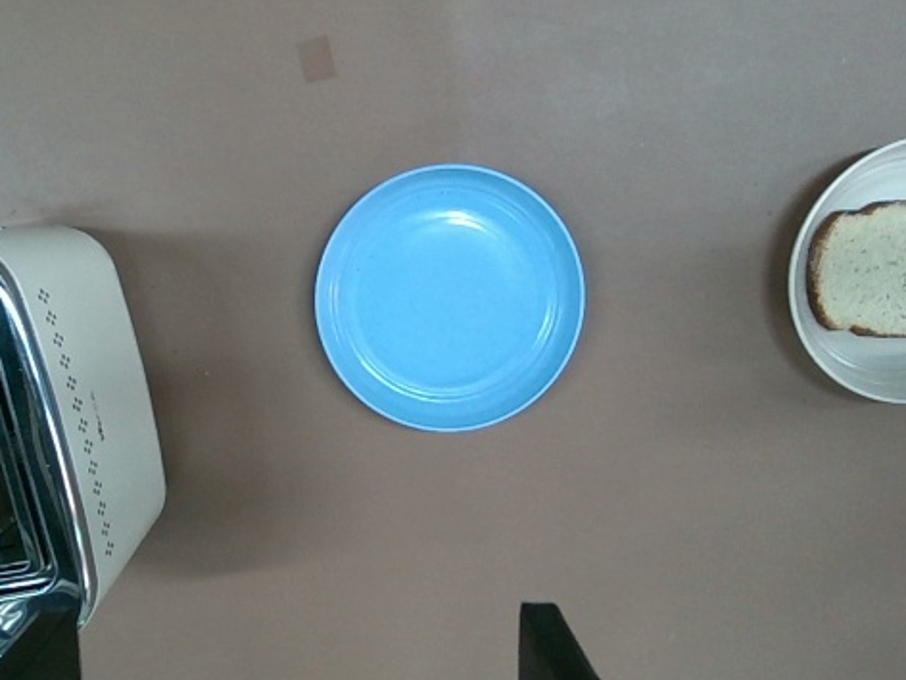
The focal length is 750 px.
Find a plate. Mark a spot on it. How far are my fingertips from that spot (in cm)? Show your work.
Where the fingertips would meet: pixel (304, 621), depth ≈ 16.4 cm
Plate: pixel (450, 283), depth ≈ 56.4 cm
Forward = object depth − fingertip depth = 56.4 − 16.4 = 40.0 cm
Right of the fingertips ≈ 8.5 cm
Down from the fingertips ≈ -10.5 cm
Total distance = √(forward² + right² + down²) = √(40.0² + 8.5² + (-10.5)²) = 42.2 cm
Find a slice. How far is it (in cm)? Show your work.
Location: (885, 260)
Edge pixels: (883, 202), (883, 337)
Size in the image = 337 − 202 = 135 px
True size ≈ 10.0 cm
Distance = focal length × true size / size in the image = 750 × 10.0 / 135 = 55.6 cm
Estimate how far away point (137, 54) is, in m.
0.547
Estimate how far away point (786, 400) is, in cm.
58.6
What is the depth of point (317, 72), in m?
0.547
